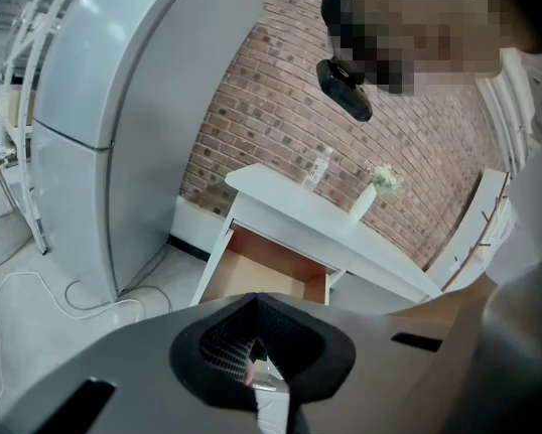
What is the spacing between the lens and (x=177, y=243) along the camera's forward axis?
87.2 cm

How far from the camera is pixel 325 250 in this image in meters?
0.327

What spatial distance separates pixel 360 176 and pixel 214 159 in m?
0.814

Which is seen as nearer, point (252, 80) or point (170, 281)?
point (252, 80)

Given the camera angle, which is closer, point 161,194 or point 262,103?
point 161,194

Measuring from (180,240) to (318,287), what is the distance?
2.802 ft

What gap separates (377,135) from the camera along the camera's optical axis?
2.329 feet

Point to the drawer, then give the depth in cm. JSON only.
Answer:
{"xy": [268, 276], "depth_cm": 41.4}

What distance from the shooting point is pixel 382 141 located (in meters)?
0.722

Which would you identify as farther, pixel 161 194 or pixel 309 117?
pixel 309 117

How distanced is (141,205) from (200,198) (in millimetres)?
392

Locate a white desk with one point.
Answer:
(332, 225)

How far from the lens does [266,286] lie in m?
0.392

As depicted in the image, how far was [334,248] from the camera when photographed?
1.053 ft

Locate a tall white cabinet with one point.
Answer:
(121, 113)

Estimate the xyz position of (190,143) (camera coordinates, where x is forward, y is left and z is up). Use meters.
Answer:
(0.622, 0.373, 0.354)

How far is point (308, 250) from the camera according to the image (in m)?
0.334

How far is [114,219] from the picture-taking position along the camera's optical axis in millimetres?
322

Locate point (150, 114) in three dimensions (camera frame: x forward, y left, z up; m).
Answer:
(0.293, 0.321, 0.286)

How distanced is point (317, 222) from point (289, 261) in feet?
0.489
